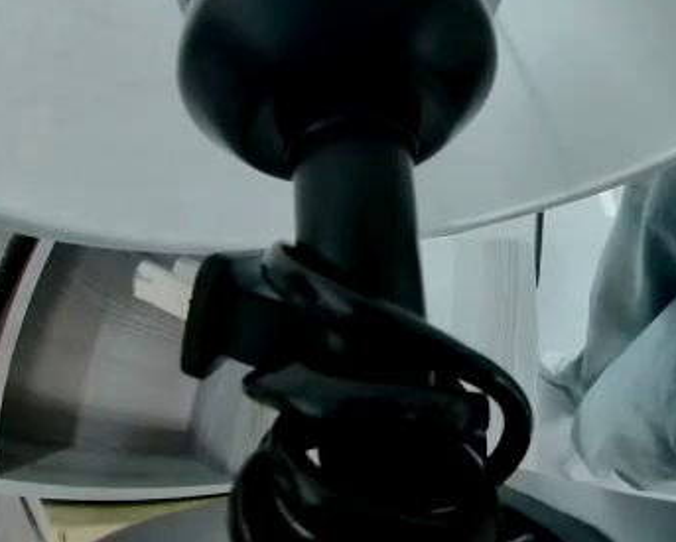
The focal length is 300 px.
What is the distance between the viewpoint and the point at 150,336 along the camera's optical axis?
0.390m

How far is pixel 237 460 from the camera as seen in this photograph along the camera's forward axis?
12.92 inches

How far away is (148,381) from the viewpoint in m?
0.373

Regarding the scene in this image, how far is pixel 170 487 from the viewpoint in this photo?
0.252m

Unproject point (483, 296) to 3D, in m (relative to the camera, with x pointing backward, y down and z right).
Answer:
(-0.293, 0.025, 0.156)

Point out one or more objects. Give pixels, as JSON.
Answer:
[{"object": "black stem", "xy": [355, 245]}]

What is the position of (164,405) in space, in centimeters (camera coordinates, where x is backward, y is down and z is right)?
(-37.8, 17.7, -25.1)

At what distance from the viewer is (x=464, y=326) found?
0.287 metres

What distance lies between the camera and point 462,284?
311 millimetres

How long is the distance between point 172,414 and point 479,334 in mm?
423

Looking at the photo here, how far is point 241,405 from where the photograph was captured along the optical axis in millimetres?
366

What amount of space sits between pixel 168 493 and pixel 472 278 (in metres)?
0.401

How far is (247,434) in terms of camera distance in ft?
1.117
